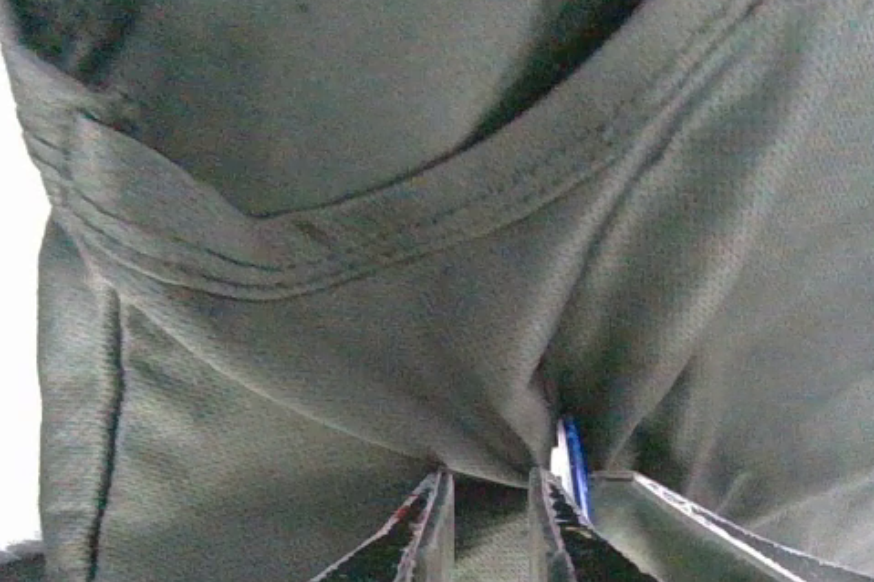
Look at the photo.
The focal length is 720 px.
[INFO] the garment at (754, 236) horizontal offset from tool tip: Right 2 in.
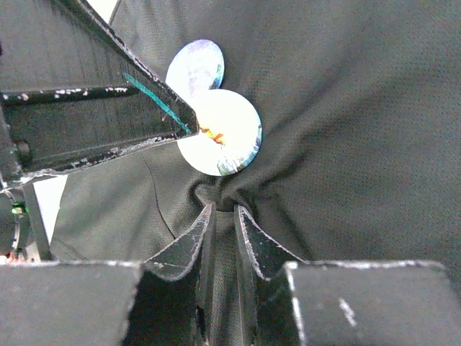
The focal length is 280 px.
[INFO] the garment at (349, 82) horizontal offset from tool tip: Right 2 in.
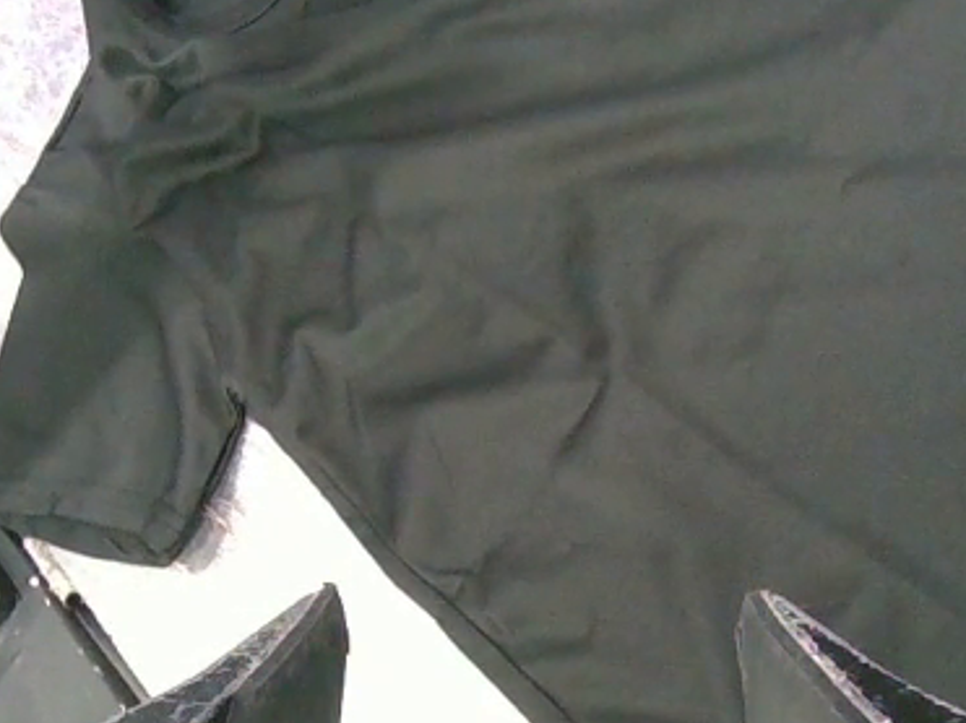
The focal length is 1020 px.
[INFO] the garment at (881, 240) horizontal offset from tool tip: Right 4 in.
